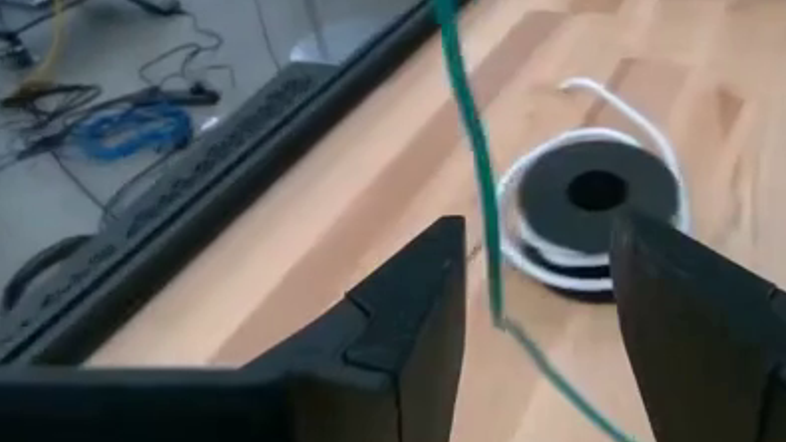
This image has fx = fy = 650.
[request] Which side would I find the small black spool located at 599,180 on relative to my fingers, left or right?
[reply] Right, I think.
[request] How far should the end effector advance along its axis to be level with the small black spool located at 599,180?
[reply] Approximately 16.1 centimetres.
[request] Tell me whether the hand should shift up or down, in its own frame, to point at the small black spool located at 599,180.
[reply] It's down.
